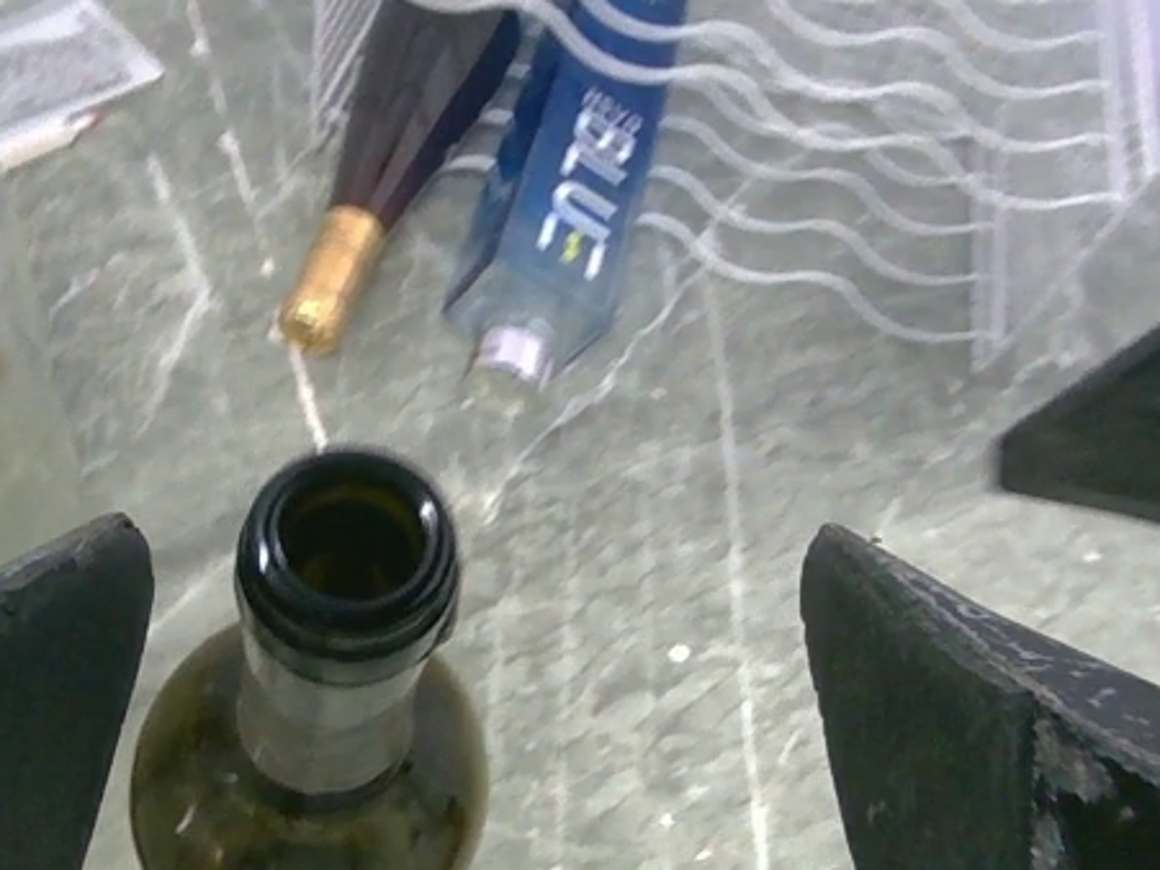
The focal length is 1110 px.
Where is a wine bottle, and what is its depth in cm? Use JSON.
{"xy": [307, 781], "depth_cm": 17.9}
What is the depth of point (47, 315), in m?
0.490
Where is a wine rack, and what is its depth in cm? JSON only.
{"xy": [911, 117], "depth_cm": 68.7}
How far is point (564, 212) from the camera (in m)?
0.480
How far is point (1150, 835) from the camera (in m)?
0.066
